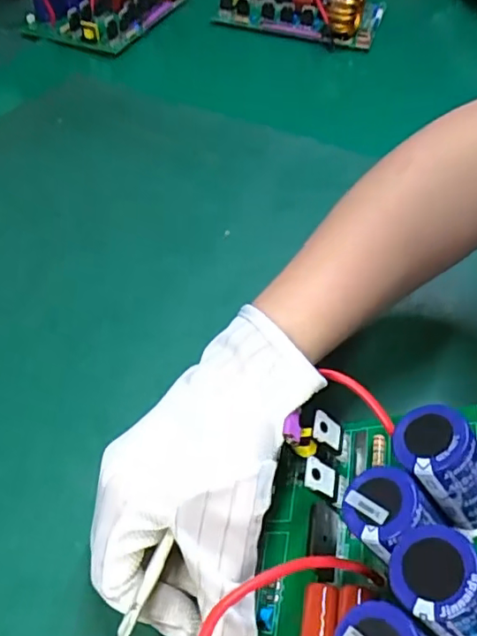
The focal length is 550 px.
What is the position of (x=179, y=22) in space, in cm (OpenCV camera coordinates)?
(-7.3, -36.3, 68.8)

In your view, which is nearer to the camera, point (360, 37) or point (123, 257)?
point (123, 257)

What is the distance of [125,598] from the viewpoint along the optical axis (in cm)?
22.8

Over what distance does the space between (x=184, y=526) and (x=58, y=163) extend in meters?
0.37

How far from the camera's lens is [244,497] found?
0.23 metres

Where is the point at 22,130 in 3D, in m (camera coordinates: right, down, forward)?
(-0.204, -0.177, 0.523)

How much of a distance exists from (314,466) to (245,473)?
0.163 feet

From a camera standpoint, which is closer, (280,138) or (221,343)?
(221,343)

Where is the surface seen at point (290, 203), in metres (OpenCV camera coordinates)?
(0.044, -0.097, 0.477)

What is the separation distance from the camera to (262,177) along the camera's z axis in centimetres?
48.4

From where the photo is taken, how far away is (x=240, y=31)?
676 millimetres

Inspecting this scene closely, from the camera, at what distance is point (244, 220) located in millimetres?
462

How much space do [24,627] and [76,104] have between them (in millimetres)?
457

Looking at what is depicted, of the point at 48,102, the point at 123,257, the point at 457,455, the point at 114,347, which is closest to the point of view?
the point at 457,455

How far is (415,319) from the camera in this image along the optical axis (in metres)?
0.39

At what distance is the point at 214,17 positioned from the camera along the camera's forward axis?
0.67 metres

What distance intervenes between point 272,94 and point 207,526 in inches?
25.78

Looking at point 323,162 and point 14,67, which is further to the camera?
point 14,67

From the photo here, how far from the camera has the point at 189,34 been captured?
0.70 m

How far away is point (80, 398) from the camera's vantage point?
1.112ft

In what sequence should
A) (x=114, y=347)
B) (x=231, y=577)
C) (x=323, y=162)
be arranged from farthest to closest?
(x=323, y=162) → (x=114, y=347) → (x=231, y=577)

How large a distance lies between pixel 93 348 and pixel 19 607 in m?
0.16

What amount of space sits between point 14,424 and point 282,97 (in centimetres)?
58.7
